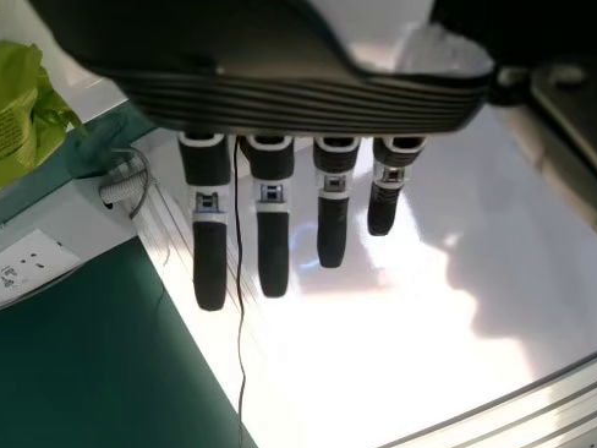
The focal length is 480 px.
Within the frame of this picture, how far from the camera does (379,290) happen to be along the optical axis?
558 mm

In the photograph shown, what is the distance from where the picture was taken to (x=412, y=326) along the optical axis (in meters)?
0.564

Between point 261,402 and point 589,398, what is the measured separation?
45.6 centimetres

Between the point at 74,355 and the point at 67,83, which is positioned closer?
the point at 67,83

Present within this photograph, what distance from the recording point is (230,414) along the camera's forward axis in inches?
23.89

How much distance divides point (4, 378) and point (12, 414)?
0.066m

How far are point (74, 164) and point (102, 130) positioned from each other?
0.050m

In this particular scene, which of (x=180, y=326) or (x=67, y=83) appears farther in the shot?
(x=180, y=326)

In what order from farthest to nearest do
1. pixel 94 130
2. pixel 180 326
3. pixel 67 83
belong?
1. pixel 180 326
2. pixel 94 130
3. pixel 67 83

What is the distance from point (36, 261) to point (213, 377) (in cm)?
26.7

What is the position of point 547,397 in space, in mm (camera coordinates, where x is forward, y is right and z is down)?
(567, 337, 236)

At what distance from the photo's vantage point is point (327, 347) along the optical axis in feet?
1.893

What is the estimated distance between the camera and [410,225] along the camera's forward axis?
0.540 metres

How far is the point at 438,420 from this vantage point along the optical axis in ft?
1.932

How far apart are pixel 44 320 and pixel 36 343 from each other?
44 millimetres

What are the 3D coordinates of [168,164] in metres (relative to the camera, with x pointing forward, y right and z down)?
(0.505, -0.141, -0.065)

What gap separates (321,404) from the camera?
1.948 feet

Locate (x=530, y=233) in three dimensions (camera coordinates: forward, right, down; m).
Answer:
(0.533, 0.279, 0.011)

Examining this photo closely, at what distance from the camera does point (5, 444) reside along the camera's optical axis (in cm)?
65.5

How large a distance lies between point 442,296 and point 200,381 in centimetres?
32.9

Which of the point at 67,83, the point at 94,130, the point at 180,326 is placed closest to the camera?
the point at 67,83

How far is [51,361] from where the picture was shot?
2.003 feet

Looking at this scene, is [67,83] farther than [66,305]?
No
